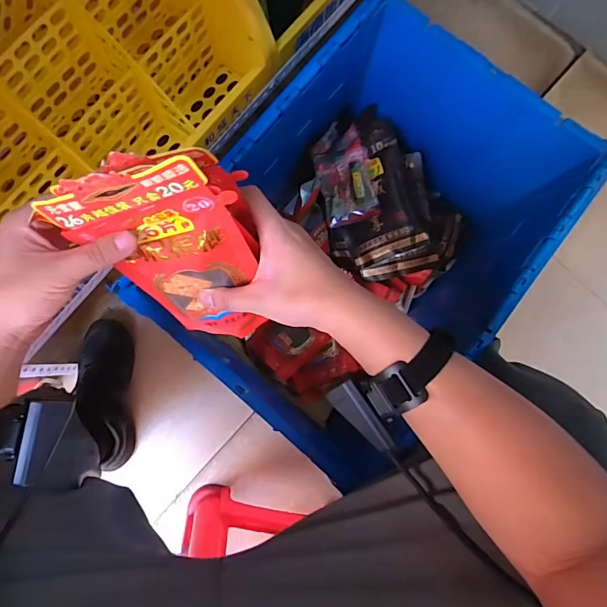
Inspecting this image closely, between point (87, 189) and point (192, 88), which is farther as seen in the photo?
point (192, 88)

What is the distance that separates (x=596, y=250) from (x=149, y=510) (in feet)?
3.914

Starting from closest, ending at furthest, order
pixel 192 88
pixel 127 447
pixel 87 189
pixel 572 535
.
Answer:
1. pixel 87 189
2. pixel 572 535
3. pixel 192 88
4. pixel 127 447

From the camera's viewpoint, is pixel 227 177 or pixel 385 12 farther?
pixel 385 12

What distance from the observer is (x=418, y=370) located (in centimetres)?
33.5

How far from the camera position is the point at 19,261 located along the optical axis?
0.939 feet

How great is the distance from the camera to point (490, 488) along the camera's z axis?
0.326 m

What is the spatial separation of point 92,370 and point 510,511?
68.8cm

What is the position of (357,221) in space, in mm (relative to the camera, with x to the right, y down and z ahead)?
(92, -146, 748)

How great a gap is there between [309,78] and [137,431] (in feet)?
2.377

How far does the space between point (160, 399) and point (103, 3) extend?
69.6cm

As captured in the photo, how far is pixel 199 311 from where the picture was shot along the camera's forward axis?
1.300 ft

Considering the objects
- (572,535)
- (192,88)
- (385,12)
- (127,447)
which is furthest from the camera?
(127,447)

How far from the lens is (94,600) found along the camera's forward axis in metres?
0.341

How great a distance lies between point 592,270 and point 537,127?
60.8 cm

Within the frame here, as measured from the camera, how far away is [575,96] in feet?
3.415

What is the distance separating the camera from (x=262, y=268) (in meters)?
0.361

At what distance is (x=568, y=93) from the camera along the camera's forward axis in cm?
104.6

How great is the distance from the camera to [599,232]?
1102 millimetres

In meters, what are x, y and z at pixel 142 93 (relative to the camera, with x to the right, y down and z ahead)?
(-0.246, -0.319, 0.607)

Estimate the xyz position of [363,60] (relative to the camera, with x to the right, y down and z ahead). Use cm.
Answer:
(9.7, -40.5, 69.3)

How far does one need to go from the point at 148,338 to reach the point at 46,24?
1.840 ft
